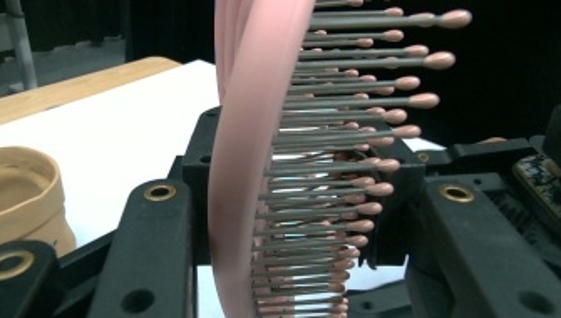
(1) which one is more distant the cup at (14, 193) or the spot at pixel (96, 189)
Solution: The spot at pixel (96, 189)
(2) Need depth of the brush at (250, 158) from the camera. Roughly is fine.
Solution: 6 cm
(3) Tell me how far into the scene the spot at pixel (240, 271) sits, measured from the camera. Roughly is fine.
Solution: 8 cm
